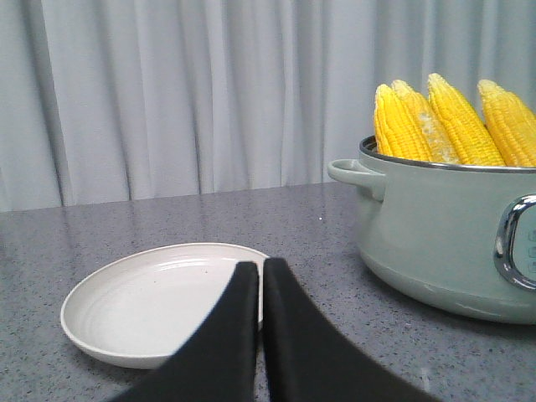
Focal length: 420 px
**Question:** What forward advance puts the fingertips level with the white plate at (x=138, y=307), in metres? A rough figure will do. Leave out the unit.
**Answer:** 0.22

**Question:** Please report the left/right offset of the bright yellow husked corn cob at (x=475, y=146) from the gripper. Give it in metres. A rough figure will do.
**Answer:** right: 0.23

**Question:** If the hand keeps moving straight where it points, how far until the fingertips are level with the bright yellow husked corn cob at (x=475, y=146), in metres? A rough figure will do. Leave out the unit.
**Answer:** 0.32

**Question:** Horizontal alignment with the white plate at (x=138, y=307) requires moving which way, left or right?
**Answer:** left

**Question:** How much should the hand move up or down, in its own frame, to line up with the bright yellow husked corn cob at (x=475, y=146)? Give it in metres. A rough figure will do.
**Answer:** down: 0.06

